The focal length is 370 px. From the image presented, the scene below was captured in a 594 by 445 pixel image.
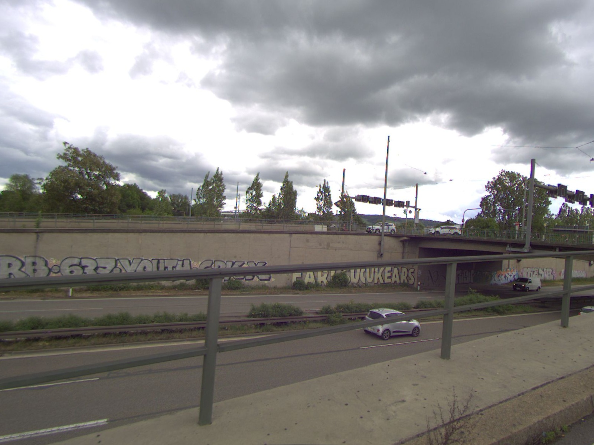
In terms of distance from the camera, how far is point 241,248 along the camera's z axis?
3601 cm

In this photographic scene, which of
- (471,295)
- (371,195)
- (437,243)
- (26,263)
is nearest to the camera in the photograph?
(26,263)

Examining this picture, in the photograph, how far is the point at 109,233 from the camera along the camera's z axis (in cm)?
3009

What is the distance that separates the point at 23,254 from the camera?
2722 centimetres

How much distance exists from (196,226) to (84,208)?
13.0 m

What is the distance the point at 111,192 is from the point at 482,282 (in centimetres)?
5308

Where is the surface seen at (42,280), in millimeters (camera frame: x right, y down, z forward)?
(-19255, 4243, 27831)

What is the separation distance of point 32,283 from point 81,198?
1191cm

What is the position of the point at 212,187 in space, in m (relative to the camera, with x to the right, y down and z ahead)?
(-10.41, -4.16, 45.41)

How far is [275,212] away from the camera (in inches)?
2293

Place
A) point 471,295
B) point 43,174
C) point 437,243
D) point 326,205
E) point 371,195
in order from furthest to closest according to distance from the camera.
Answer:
1. point 371,195
2. point 326,205
3. point 437,243
4. point 43,174
5. point 471,295

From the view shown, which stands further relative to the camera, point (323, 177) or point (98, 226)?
point (323, 177)

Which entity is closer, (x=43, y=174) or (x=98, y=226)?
(x=98, y=226)

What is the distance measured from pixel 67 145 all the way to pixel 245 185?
66.0ft

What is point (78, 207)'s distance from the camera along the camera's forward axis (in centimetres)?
3661

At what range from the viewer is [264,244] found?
37.4 m

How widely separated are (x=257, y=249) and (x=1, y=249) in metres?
20.2

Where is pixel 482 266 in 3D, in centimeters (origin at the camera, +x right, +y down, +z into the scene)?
(2950, 677, 5777)

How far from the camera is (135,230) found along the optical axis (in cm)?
3110

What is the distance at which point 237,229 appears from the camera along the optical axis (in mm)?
35791

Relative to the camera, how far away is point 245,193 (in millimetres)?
48400

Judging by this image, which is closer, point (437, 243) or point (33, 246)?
point (33, 246)

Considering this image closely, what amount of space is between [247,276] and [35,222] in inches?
708
